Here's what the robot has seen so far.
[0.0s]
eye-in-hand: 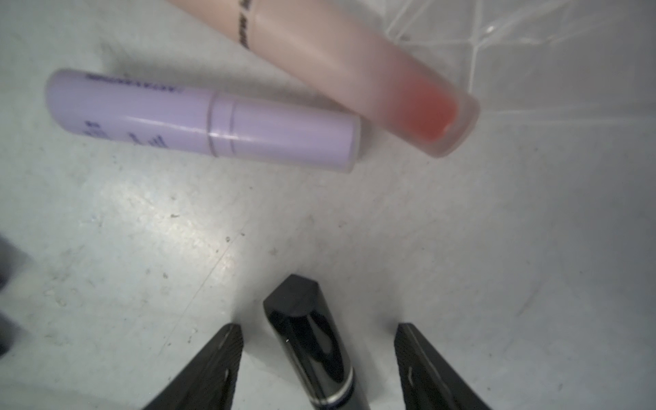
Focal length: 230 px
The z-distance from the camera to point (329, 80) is six centimetres.
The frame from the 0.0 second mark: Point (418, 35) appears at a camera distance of seven centimetres.
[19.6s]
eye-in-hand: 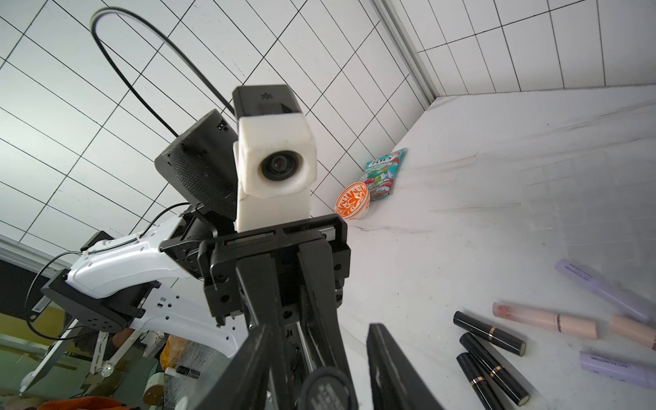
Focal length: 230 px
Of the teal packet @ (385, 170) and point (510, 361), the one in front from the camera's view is point (510, 361).
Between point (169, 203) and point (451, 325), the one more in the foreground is point (451, 325).
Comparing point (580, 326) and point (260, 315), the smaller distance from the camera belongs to point (260, 315).
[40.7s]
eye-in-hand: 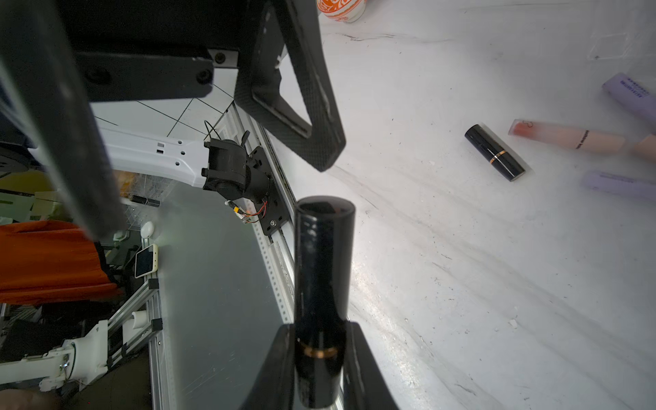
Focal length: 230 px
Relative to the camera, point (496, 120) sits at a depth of thirty centimetres.
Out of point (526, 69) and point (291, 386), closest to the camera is point (291, 386).
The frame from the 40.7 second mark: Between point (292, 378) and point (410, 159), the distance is thirty-four centimetres.
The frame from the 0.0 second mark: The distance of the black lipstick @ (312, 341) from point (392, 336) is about four centimetres.
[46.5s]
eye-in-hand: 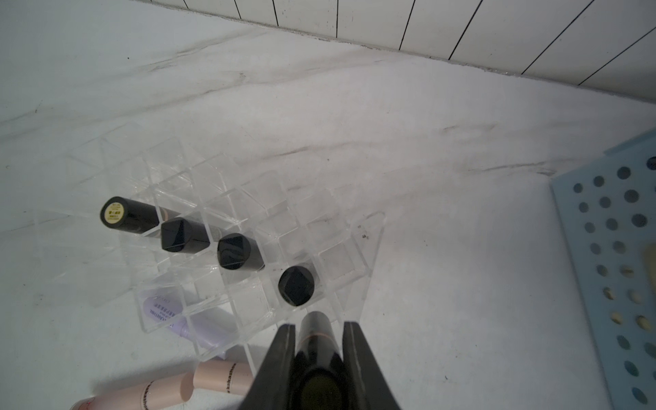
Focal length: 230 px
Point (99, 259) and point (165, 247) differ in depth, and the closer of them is point (165, 247).
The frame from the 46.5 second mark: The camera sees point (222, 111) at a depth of twenty-five centimetres.
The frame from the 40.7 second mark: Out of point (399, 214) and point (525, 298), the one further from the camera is point (399, 214).
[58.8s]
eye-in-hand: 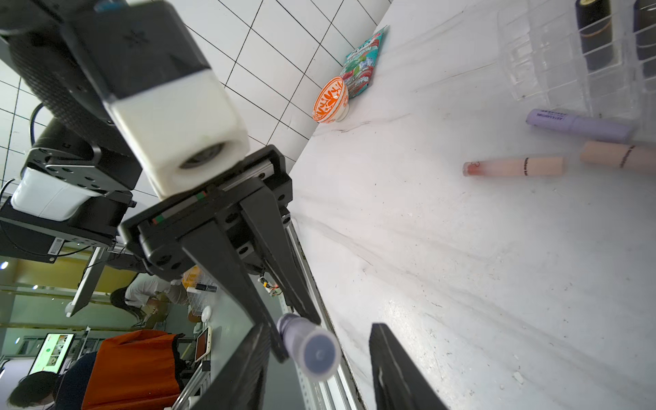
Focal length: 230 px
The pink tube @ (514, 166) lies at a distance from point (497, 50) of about nineteen centimetres.
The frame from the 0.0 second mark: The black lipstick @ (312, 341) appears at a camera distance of eight centimetres.
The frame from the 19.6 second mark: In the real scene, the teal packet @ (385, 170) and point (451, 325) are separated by forty centimetres, point to point.
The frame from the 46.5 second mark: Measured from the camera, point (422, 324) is nineteen centimetres away.
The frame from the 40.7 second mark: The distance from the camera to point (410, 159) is thirty-five centimetres.
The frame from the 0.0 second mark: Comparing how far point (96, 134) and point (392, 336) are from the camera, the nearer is point (96, 134).
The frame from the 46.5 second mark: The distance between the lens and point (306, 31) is twenty-eight centimetres.
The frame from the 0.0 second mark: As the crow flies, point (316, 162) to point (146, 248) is seven centimetres.
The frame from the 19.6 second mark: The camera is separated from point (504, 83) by fifty-four centimetres.
